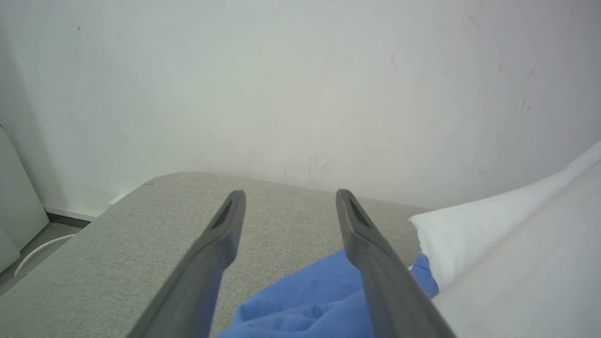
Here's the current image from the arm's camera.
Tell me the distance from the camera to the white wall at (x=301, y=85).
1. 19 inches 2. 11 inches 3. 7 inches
1
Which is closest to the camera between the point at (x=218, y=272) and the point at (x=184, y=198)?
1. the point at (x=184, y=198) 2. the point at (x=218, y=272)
2
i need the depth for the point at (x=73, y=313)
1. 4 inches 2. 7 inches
2
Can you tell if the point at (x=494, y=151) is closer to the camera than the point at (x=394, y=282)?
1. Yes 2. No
2
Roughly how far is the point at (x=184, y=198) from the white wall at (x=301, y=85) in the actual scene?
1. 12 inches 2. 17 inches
1
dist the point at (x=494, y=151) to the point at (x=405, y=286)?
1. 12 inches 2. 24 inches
2
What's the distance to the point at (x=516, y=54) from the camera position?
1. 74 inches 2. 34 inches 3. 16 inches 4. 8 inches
3
